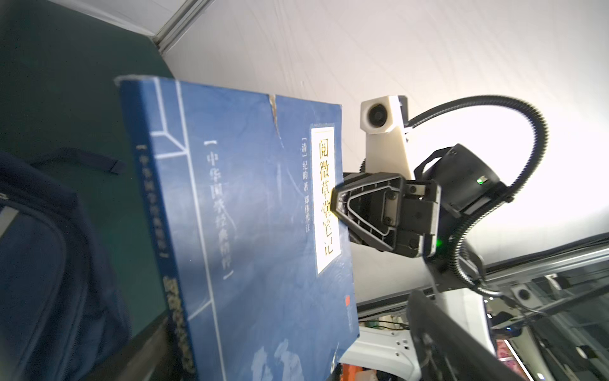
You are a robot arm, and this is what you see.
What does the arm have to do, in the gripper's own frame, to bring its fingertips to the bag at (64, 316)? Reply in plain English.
In the gripper's own frame, the offset from the fingertips to the bag at (64, 316) is 223 millimetres left, 107 millimetres down and 69 millimetres forward.

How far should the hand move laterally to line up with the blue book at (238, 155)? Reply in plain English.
Seen from the wrist camera, the blue book at (238, 155) is offset from the fingertips by 24 millimetres left.

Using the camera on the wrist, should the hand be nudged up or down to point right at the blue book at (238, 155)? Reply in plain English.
As shown by the wrist cam, the gripper reaches the blue book at (238, 155) in aim by moving up.

